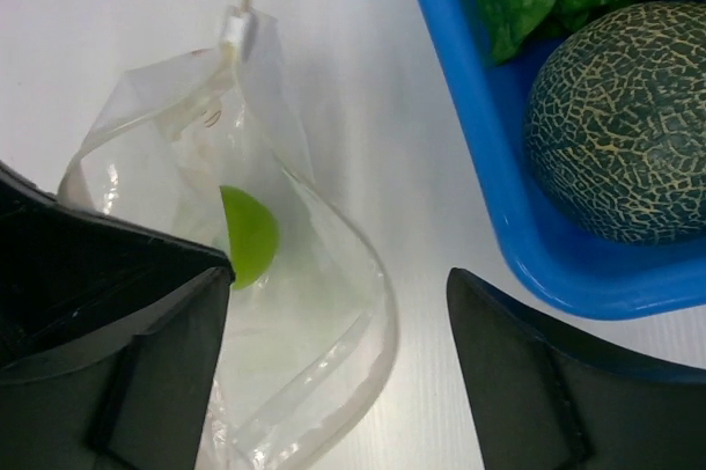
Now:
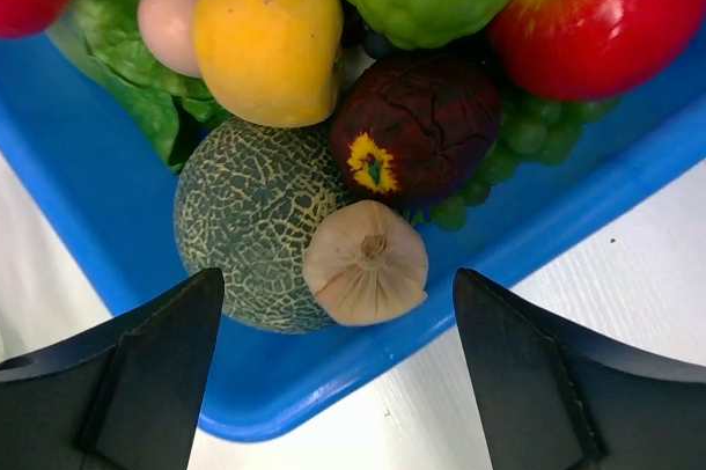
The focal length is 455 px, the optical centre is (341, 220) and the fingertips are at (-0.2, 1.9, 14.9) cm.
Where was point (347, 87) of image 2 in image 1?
out of view
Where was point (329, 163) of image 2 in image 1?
out of view
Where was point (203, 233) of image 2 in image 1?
[615, 92]
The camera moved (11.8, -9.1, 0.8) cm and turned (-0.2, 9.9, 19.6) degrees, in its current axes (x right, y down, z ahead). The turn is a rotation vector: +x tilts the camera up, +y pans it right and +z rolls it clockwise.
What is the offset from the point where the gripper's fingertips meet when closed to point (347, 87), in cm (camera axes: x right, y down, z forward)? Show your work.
Same point in image 1: out of view, so can't triangulate
Depth by eye ≈ 20.5 cm
Right of the camera = (x - centre x) * depth / focal length = (347 - 341) * 20.5 / 455 = 0.3 cm
Down from the camera = (y - centre y) * depth / focal length = (87 - 220) * 20.5 / 455 = -6.0 cm
Offset = (right, down, depth) - fingertips = (0.3, -6.0, 20.5) - (-0.2, 1.9, 14.9) = (0.5, -7.9, 5.6) cm
Between the fingers? no
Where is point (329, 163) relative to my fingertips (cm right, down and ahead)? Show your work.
Same point in image 1: out of view, so can't triangulate
Depth by eye ≈ 19.7 cm
Right of the camera = (x - centre x) * depth / focal length = (329 - 341) * 19.7 / 455 = -0.5 cm
Down from the camera = (y - centre y) * depth / focal length = (163 - 220) * 19.7 / 455 = -2.5 cm
Offset = (right, down, depth) - fingertips = (-0.5, -2.5, 19.7) - (-0.2, 1.9, 14.9) = (-0.3, -4.4, 4.8) cm
Between the fingers? no
